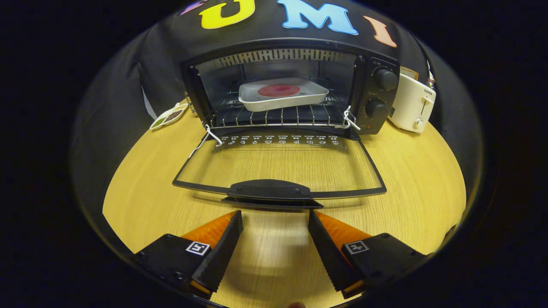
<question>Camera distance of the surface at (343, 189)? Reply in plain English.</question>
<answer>Measured from the camera, the surface at (343, 189) is 146 mm away.</answer>
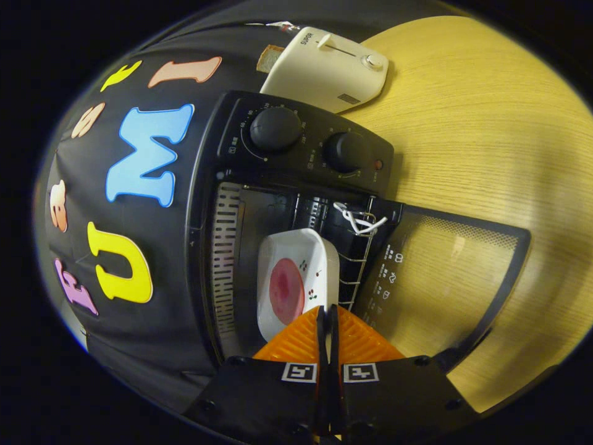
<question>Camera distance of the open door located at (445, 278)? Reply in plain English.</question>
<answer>Measured from the camera, the open door located at (445, 278) is 115 mm away.</answer>
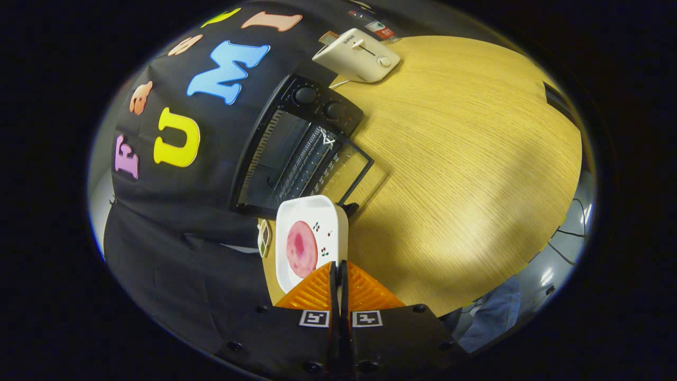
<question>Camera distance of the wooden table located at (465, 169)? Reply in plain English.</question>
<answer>Measured from the camera, the wooden table located at (465, 169) is 149 mm away.</answer>
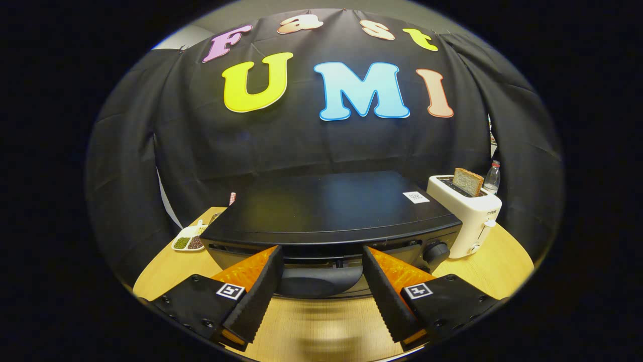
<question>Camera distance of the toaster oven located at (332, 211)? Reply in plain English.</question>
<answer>Measured from the camera, the toaster oven located at (332, 211) is 195 mm away.</answer>
